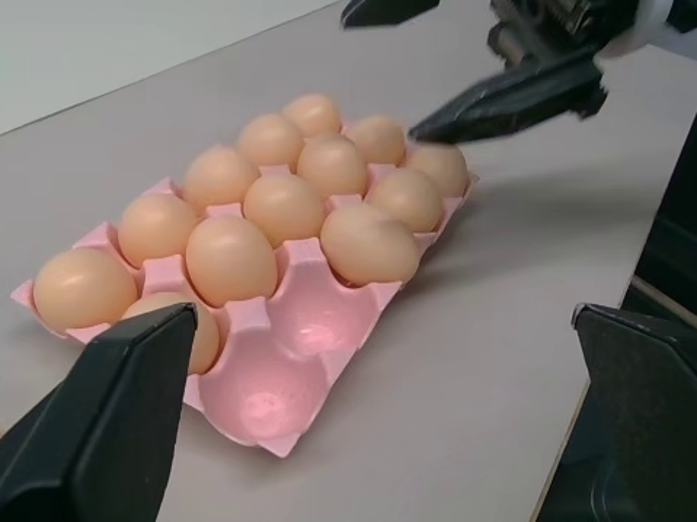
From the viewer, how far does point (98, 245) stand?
249 mm

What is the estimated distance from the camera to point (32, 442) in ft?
0.200

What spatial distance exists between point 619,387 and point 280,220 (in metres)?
0.201

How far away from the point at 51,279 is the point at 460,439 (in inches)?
7.06

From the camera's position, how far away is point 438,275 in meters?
0.323

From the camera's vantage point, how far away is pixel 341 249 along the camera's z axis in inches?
10.25

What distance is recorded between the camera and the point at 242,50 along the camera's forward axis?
1.682ft

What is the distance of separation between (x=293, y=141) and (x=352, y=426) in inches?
6.45

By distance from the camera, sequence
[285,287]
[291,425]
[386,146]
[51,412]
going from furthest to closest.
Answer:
[386,146], [285,287], [291,425], [51,412]

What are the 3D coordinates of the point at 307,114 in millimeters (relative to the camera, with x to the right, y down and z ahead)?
(-25, -90, 356)

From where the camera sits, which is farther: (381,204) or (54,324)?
(381,204)

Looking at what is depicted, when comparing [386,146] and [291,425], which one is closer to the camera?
[291,425]

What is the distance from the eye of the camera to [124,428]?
6.9 cm

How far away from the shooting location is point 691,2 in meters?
0.240

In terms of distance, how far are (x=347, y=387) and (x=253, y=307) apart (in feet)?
0.193

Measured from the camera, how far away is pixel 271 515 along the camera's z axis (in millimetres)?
205

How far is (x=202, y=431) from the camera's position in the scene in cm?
22.8

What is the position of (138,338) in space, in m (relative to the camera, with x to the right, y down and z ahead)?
(-0.029, 0.011, 0.077)

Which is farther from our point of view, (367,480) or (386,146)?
(386,146)

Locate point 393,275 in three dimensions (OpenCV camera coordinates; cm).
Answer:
(2.0, 0.7, 26.2)

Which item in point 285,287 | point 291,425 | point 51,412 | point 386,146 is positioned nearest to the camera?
point 51,412

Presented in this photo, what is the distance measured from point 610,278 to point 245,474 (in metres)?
0.240

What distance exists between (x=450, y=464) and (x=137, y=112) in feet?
1.043
